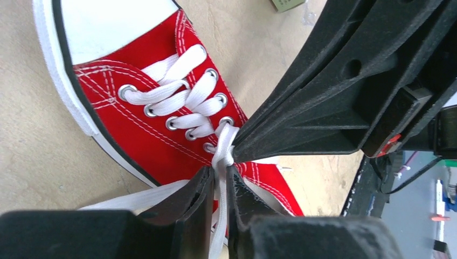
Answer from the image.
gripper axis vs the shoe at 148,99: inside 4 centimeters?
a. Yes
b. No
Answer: b
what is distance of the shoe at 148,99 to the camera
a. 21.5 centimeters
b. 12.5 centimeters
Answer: b
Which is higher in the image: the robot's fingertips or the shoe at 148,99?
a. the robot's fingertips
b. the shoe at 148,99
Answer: b
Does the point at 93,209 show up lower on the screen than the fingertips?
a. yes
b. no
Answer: a
